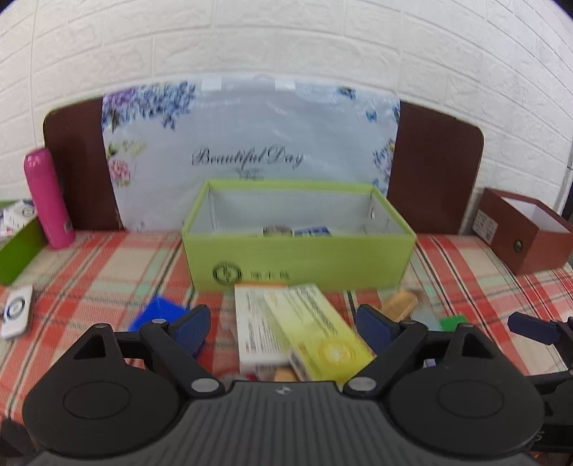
the depth at the yellow carton @ (318, 337)?
[a] 5.2 cm [b] 11.0 cm [c] 23.2 cm

c

I'd like to know which is nearer the camera: the white-orange carton @ (256, 322) or point (192, 135).
[a] the white-orange carton @ (256, 322) [b] point (192, 135)

a

Give me the range from the camera to the floral panel @ (250, 143).
[a] 125.1 cm [b] 69.0 cm [c] 38.1 cm

c

The green open box @ (297, 258) vs point (333, 113), which is nearer the lens?
[a] point (333, 113) [b] the green open box @ (297, 258)

b

Tell which is farther away: point (375, 207) or point (361, 348).
[a] point (375, 207) [b] point (361, 348)

a

Say the depth of point (419, 264).
[a] 10.2 cm [b] 39.5 cm [c] 25.2 cm [d] 16.0 cm

b

